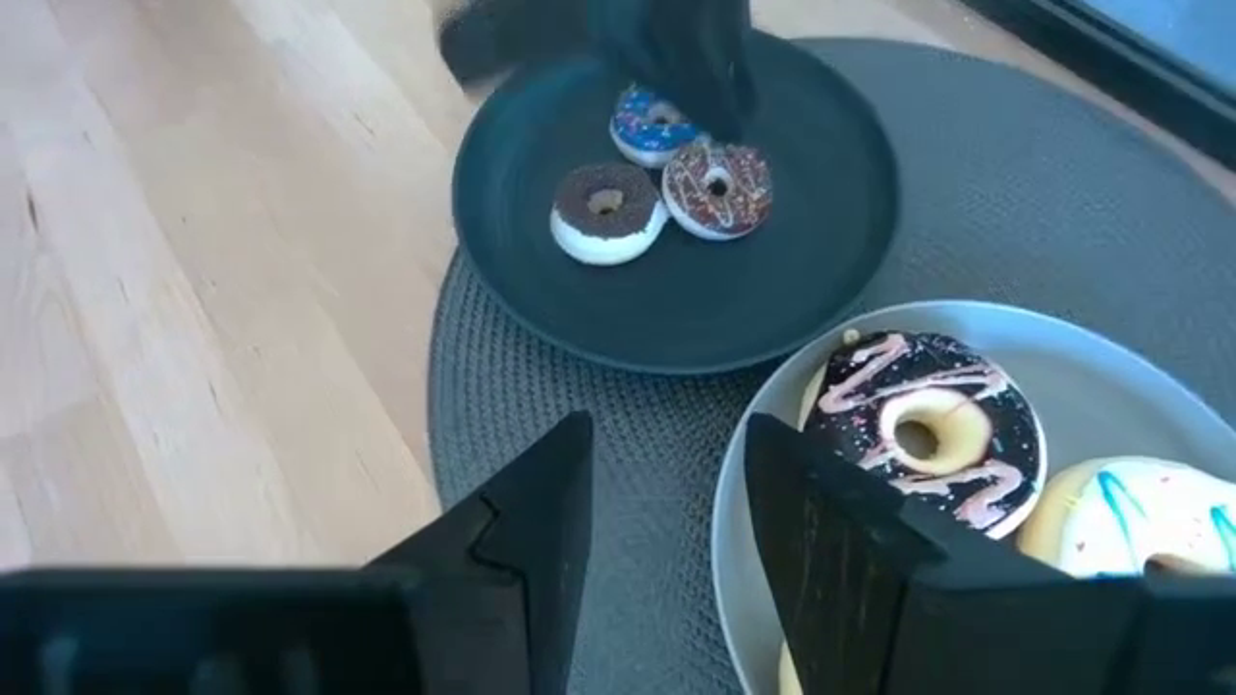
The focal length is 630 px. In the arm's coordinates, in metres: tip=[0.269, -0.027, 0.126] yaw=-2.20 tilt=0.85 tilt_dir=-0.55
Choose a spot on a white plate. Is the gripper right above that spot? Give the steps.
White plate: pixel (736, 549)
Going straight down, the gripper lands at: (675, 572)
Offset right in the picture ≈ 0.021 m
Offset up in the picture ≈ 0.004 m
Picture right, in the arm's axes = (cos(yaw), sin(yaw)) = (cos(-2.20), sin(-2.20)) = (-0.589, -0.808)
Picture up, in the arm's axes = (-sin(yaw), cos(yaw)) = (0.808, -0.589)
Move = offset right · picture right + offset up · picture up = 0.021 · (-0.589, -0.808) + 0.004 · (0.808, -0.589) = (-0.009, -0.019) m
Goal = tip + move = (0.269, -0.027) + (-0.009, -0.019) = (0.260, -0.046) m
Length of the move = √((-0.009)² + (-0.019)²) = 0.021 m
Lined up (within 0.02 m)? 0.021 ≥ 0.02, so no
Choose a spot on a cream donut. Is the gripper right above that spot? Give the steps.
Cream donut: pixel (1140, 522)
Going straight down, the gripper lands at: (675, 572)
Offset right in the picture ≈ 0.148 m
Offset up in the picture ≈ 0.009 m
Picture right, in the arm's axes = (cos(yaw), sin(yaw)) = (cos(-2.20), sin(-2.20)) = (-0.589, -0.808)
Picture up, in the arm's axes = (-sin(yaw), cos(yaw)) = (0.808, -0.589)
Move = offset right · picture right + offset up · picture up = 0.148 · (-0.589, -0.808) + 0.009 · (0.808, -0.589) = (-0.080, -0.125) m
Goal = tip + move = (0.269, -0.027) + (-0.080, -0.125) = (0.189, -0.152) m
Length of the move = √((-0.080)² + (-0.125)²) = 0.148 m
Lined up (within 0.02 m)? 0.148 ≥ 0.02, so no
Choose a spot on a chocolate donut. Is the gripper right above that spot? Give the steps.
Chocolate donut: pixel (927, 437)
Going straight down, the gripper lands at: (675, 572)
Offset right in the picture ≈ 0.095 m
Offset up in the picture ≈ 0.044 m
Picture right, in the arm's axes = (cos(yaw), sin(yaw)) = (cos(-2.20), sin(-2.20)) = (-0.589, -0.808)
Picture up, in the arm's axes = (-sin(yaw), cos(yaw)) = (0.808, -0.589)
Move = offset right · picture right + offset up · picture up = 0.095 · (-0.589, -0.808) + 0.044 · (0.808, -0.589) = (-0.020, -0.103) m
Goal = tip + move = (0.269, -0.027) + (-0.020, -0.103) = (0.249, -0.130) m
Length of the move = √((-0.020)² + (-0.103)²) = 0.105 m
Lined up (within 0.02 m)? 0.105 ≥ 0.02, so no
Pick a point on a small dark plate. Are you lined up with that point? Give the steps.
Small dark plate: pixel (638, 313)
Going straight down, the gripper lands at: (675, 572)
Offset right in the picture ≈ -0.012 m
Offset up in the picture ≈ 0.103 m
Picture right, in the arm's axes = (cos(yaw), sin(yaw)) = (cos(-2.20), sin(-2.20)) = (-0.589, -0.808)
Picture up, in the arm's axes = (-sin(yaw), cos(yaw)) = (0.808, -0.589)
Move = offset right · picture right + offset up · picture up = -0.012 · (-0.589, -0.808) + 0.103 · (0.808, -0.589) = (0.090, -0.051) m
Goal = tip + move = (0.269, -0.027) + (0.090, -0.051) = (0.359, -0.078) m
Length of the move = √(0.090² + (-0.051)²) = 0.103 m
Lined up (within 0.02 m)? 0.103 ≥ 0.02, so no
